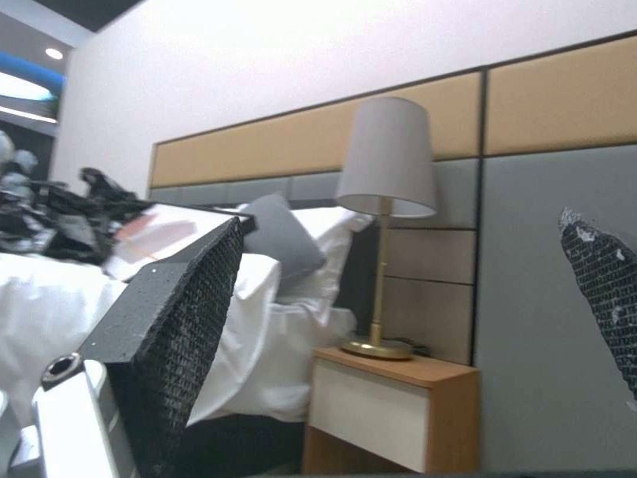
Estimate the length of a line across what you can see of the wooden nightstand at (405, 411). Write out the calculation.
Actual size ≈ 44.8 cm
Edge pixels: (310, 411), (478, 411)
Apparent size = 478 - 310 = 168 px
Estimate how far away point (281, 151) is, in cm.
170.2
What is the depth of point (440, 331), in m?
1.142
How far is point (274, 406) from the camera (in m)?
0.950
